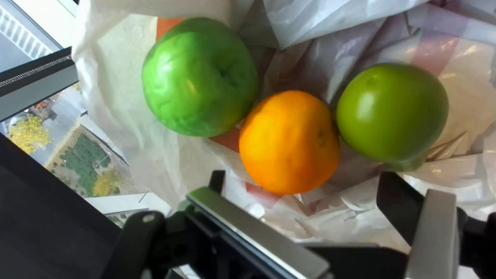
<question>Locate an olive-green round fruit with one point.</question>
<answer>column 391, row 112</answer>
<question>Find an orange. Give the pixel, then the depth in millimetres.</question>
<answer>column 289, row 143, 164 mm</answer>
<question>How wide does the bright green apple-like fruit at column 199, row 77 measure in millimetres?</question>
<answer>66</answer>
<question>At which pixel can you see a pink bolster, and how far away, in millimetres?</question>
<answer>no pink bolster in view</answer>
